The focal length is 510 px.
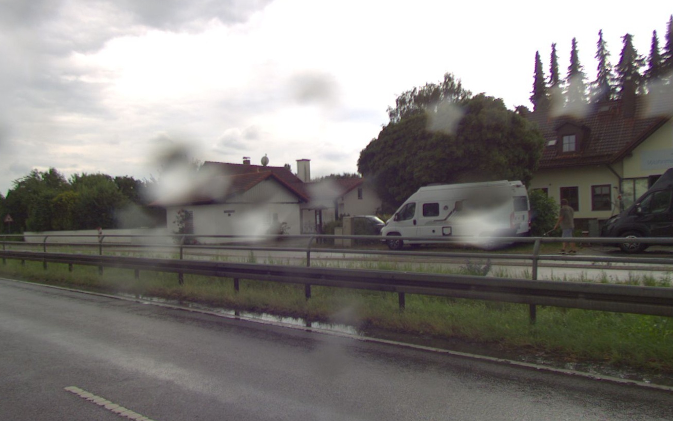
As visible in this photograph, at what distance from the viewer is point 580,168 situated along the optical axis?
3048 centimetres

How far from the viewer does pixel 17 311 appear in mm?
9041

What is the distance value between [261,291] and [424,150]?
15.5 meters

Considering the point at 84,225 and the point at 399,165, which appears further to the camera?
the point at 84,225

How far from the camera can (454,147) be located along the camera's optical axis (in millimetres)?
23245

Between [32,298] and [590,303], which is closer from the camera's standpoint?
[590,303]

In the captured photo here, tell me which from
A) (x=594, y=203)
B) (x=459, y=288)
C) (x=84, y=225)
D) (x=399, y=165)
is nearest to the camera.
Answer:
(x=459, y=288)

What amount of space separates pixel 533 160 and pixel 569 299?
68.4ft

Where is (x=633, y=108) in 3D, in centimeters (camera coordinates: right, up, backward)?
(1749, 586, -3186)

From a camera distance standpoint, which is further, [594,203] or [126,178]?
[126,178]

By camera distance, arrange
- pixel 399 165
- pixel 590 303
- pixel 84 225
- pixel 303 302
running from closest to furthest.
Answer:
pixel 590 303, pixel 303 302, pixel 399 165, pixel 84 225

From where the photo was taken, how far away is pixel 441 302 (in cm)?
873

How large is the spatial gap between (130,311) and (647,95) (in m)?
32.7

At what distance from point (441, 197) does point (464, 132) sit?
4.30 meters

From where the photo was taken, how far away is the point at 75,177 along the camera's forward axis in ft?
165

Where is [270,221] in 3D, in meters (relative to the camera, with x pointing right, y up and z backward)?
(-4.68, -0.73, -35.43)

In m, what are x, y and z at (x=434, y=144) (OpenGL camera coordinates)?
(4.37, 2.87, -23.54)

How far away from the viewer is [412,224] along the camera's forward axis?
21.5 metres

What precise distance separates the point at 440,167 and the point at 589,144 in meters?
12.4

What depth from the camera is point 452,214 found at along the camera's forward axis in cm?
2056

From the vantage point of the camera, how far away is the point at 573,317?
23.6 feet

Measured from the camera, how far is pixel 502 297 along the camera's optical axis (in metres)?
6.78

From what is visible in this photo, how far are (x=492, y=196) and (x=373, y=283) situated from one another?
41.9 ft
